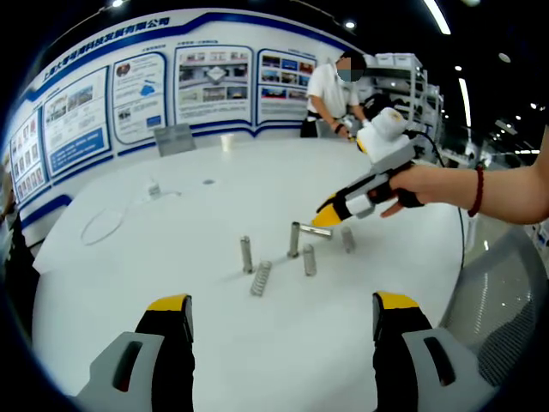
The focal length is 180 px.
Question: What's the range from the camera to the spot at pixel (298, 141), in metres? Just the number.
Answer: 1.188

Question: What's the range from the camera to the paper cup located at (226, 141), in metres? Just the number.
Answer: 0.858

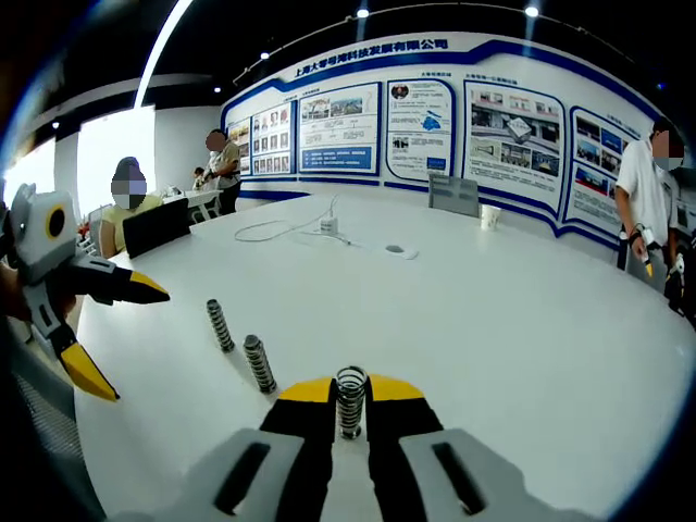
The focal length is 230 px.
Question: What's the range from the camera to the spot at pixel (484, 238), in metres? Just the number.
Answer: 0.589

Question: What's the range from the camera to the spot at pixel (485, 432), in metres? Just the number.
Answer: 0.123

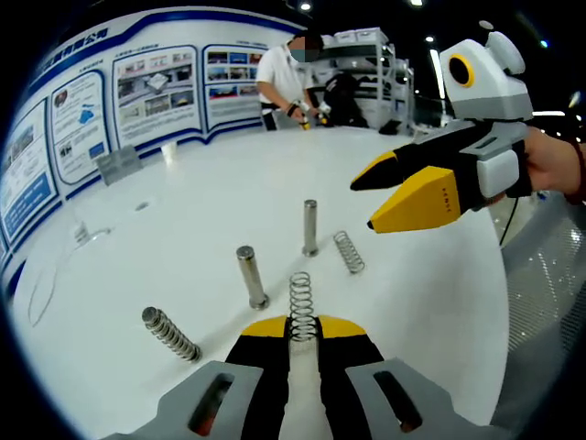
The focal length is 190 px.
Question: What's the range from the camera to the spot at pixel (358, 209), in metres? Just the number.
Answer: 0.278

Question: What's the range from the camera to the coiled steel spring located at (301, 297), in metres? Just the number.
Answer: 0.158

